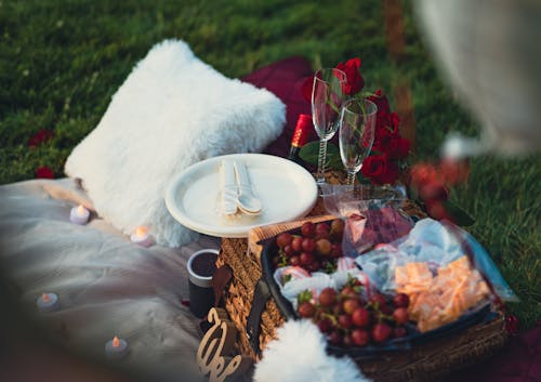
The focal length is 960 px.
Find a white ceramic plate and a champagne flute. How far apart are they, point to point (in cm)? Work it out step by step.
White ceramic plate: at (266, 184), depth ~ 171.0 cm
Champagne flute: at (326, 110), depth ~ 162.2 cm
Offset across the image ~ 16.0 cm
Depth offset = 171.0 - 162.2 = 8.8 cm
Distance = sqrt(offset across the image**2 + depth offset**2) = sqrt(16.0**2 + 8.8**2) = 18.3 cm
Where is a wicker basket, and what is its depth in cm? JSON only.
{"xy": [378, 367], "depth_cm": 137.5}
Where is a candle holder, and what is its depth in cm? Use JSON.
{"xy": [201, 280], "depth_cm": 170.8}
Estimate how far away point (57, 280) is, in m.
1.788
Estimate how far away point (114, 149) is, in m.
1.999
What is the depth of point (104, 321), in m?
1.705
